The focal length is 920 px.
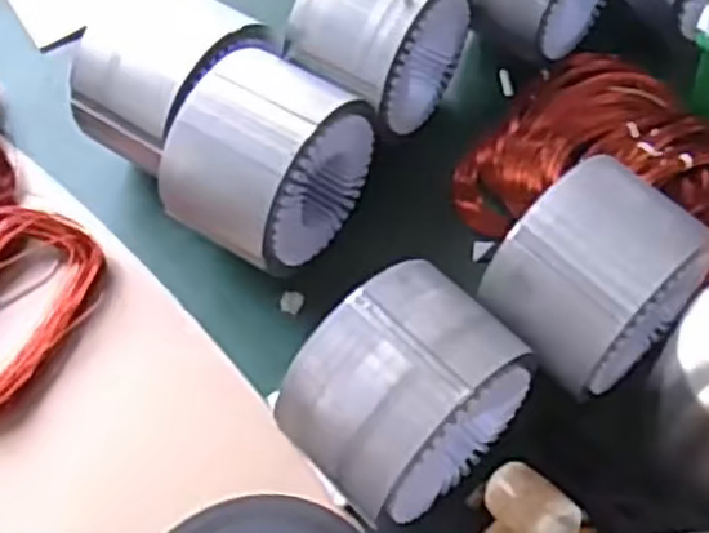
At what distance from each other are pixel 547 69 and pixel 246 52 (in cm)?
30.8

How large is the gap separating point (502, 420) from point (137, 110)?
1.196 ft

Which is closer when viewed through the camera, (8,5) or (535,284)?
(535,284)

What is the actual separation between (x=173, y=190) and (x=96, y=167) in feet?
0.626

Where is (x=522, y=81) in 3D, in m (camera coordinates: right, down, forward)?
(0.165, -0.181, 0.881)

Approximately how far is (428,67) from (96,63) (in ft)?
0.905

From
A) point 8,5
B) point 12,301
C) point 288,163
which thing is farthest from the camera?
point 8,5

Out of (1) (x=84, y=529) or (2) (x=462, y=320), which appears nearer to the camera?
(2) (x=462, y=320)

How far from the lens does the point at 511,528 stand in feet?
2.089

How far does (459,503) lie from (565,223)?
0.219 meters

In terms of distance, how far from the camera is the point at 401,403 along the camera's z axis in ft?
1.868

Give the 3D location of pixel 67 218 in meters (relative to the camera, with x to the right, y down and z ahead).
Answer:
(-0.246, -0.042, 0.810)

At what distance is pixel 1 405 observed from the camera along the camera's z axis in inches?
28.91

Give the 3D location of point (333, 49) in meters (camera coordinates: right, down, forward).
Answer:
(-0.018, -0.183, 0.766)

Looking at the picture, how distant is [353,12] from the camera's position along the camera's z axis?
2.479 feet

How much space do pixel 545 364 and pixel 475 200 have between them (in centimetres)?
22.7

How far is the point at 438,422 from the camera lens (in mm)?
561

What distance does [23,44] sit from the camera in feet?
3.078

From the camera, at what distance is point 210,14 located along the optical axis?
766mm

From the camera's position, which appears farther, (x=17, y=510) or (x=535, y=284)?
(x=17, y=510)

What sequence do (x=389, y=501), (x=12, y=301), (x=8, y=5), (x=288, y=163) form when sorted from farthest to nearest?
(x=8, y=5) → (x=12, y=301) → (x=288, y=163) → (x=389, y=501)

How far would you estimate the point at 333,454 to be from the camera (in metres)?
0.602

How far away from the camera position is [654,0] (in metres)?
0.833
